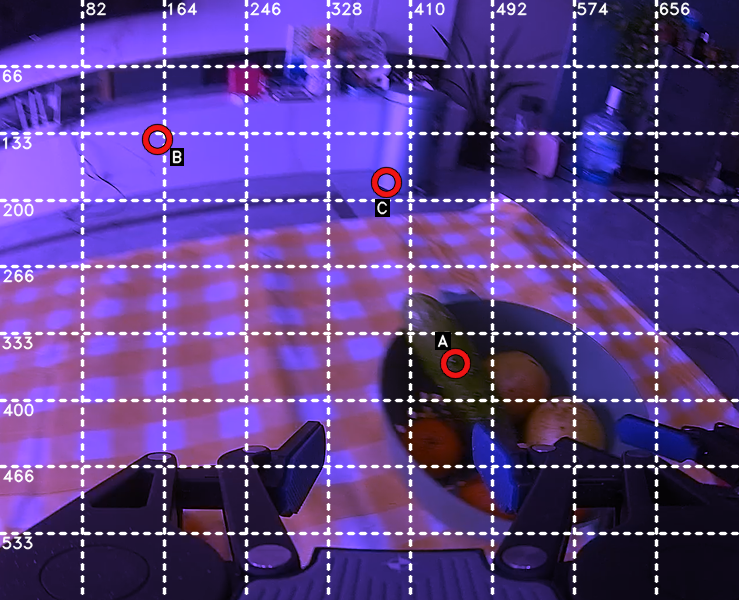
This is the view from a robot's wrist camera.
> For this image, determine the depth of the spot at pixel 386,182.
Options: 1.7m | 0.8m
1.7m
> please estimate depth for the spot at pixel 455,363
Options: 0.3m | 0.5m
0.3m
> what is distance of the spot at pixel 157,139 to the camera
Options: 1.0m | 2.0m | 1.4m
1.4m
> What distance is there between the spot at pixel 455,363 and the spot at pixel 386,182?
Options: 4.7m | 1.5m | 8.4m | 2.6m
1.5m
